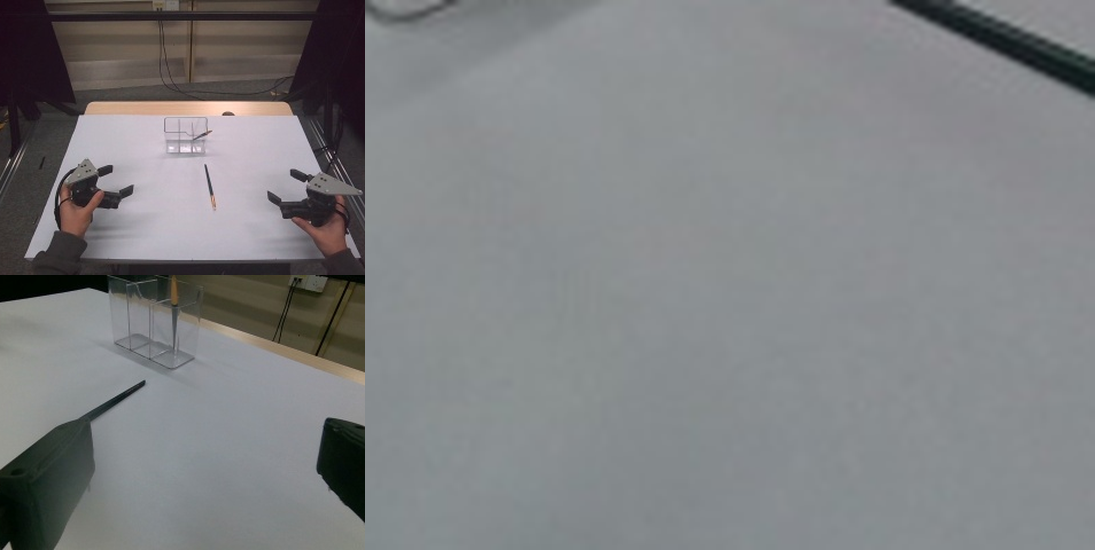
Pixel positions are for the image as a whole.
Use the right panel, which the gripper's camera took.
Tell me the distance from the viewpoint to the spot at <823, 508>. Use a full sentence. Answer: The picture puts the spot at <823, 508> at a depth of 20.0cm.
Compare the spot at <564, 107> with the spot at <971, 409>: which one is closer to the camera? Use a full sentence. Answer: The nearer to the camera, of the spot at <564, 107> and the spot at <971, 409>, is the spot at <971, 409>.
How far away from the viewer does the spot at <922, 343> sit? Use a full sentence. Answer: Along the camera's viewing axis, the spot at <922, 343> is 23.4cm out.
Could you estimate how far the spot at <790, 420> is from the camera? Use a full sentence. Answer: In this image, the depth of the spot at <790, 420> is roughly 21.1cm.
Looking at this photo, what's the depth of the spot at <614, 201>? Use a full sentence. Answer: From the viewpoint of this photo, the spot at <614, 201> is 24.3cm away.
